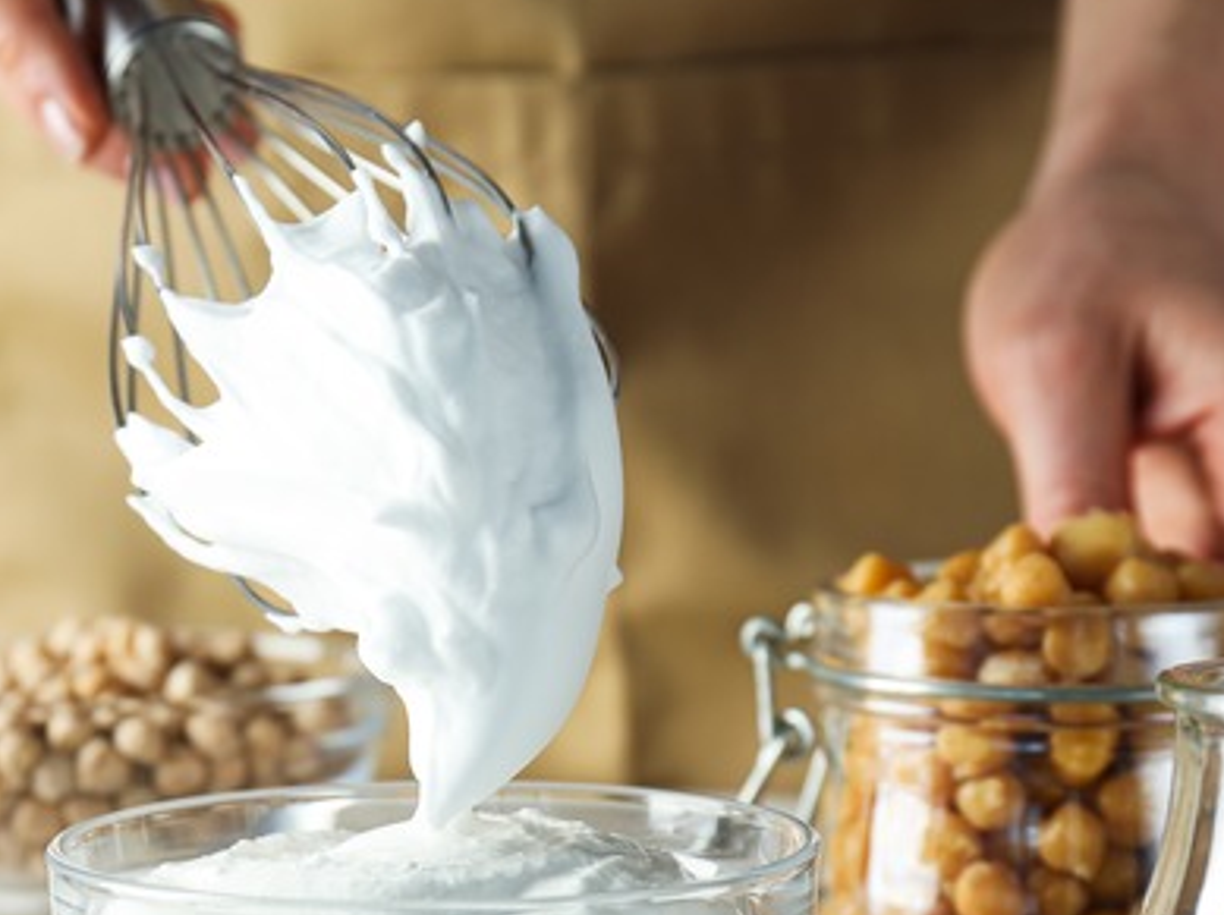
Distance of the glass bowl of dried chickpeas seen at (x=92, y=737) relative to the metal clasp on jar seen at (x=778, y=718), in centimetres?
About 14.8 cm.
